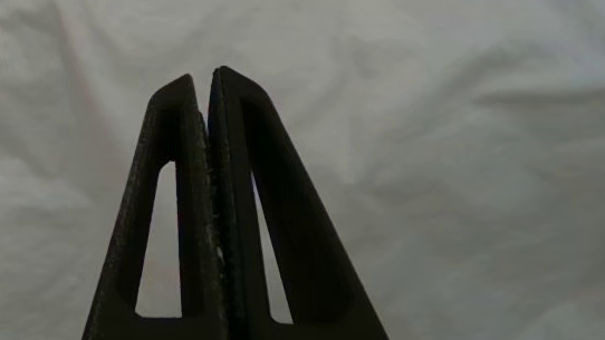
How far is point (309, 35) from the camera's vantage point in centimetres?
41.2

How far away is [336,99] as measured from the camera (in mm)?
413

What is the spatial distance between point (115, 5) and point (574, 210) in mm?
294

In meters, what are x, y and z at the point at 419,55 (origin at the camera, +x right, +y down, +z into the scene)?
(0.061, -0.063, 0.417)

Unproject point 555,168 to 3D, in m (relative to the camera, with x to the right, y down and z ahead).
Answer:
(0.139, -0.002, 0.453)

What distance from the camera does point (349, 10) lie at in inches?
16.37

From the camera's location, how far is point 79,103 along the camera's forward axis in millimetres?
401

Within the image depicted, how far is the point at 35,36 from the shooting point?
1.285 feet

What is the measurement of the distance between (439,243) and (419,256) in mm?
14

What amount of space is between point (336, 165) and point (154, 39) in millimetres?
123

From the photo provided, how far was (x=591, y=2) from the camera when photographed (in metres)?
0.424

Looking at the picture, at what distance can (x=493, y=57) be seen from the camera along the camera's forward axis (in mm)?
421

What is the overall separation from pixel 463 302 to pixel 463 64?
0.507ft

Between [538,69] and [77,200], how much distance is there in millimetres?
271

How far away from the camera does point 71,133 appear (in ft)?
1.343

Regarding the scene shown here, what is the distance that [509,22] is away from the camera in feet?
1.382

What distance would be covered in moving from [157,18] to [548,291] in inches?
11.58

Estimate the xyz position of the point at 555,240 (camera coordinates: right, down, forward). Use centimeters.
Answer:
(14.6, 4.1, 47.8)
